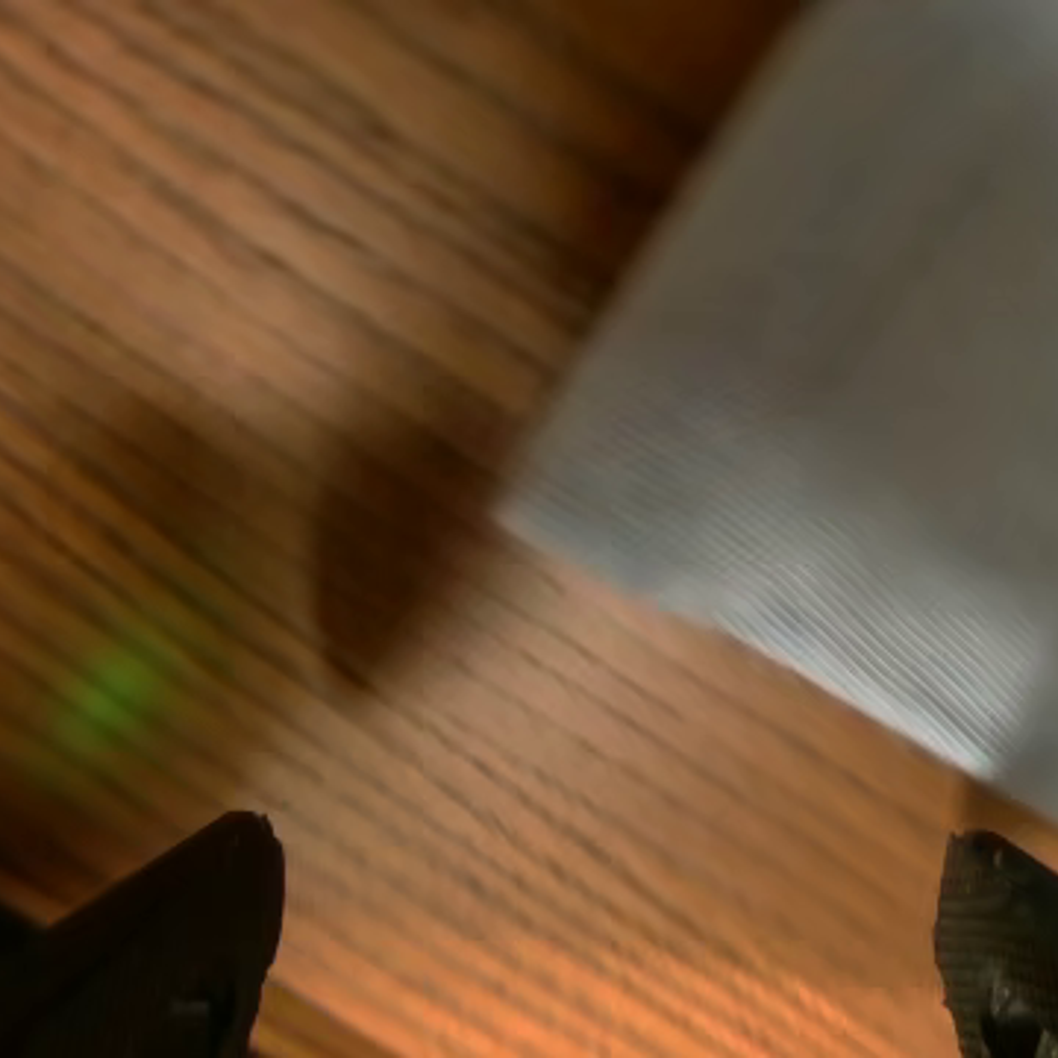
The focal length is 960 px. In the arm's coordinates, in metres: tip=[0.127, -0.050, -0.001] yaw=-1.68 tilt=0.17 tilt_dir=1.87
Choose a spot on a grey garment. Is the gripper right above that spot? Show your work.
Grey garment: pixel (1053, 421)
Spot straight below the gripper: (623, 782)
Offset right in the picture: about 0.034 m
Offset up in the picture: about 0.046 m
Picture right, in the arm's axes = (cos(yaw), sin(yaw)) = (cos(-1.68), sin(-1.68)) = (-0.109, -0.994)
Picture up, in the arm's axes = (-sin(yaw), cos(yaw)) = (0.994, -0.109)
Move = offset right * picture right + offset up * picture up = 0.034 * (-0.109, -0.994) + 0.046 * (0.994, -0.109) = (0.042, -0.039) m
Target = tip + move = (0.127, -0.050) + (0.042, -0.039) = (0.169, -0.089) m
Length of the move = sqrt(0.042^2 + (-0.039)^2) = 0.057 m
Lined up (within 0.02 m)? 0.057 >= 0.02, so no
